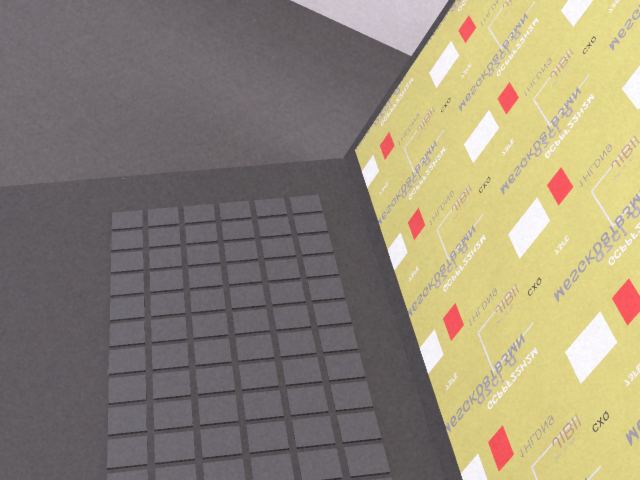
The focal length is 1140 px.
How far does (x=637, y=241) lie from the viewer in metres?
0.396

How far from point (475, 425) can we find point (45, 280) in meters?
0.233

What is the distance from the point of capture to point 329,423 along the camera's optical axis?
0.472 metres

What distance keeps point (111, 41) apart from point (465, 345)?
1.453ft

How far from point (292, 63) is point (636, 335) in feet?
1.460

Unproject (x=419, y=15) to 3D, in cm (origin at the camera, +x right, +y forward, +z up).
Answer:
(6.7, 76.3, 15.1)

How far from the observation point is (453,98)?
21.97 inches

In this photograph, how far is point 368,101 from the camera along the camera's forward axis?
731mm

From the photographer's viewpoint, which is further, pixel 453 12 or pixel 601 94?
pixel 453 12

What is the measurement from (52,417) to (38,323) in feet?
0.216

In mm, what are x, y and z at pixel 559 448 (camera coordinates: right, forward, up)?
(83, 392, -72)

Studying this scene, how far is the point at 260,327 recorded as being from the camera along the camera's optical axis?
0.524 metres

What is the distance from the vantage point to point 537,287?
43.8 centimetres

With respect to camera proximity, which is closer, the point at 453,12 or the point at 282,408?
the point at 282,408

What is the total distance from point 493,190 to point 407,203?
7.4 cm

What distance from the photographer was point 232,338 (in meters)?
0.519

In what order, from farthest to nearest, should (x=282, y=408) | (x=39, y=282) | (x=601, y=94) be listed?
(x=39, y=282)
(x=282, y=408)
(x=601, y=94)

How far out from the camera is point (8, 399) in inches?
19.20

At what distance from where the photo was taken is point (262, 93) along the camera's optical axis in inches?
29.23

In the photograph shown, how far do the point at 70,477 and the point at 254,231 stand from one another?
183mm

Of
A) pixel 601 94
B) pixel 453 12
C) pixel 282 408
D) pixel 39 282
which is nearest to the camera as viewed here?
pixel 601 94

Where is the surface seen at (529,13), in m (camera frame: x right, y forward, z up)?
(0.096, 0.523, 0.104)

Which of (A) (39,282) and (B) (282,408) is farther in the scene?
(A) (39,282)
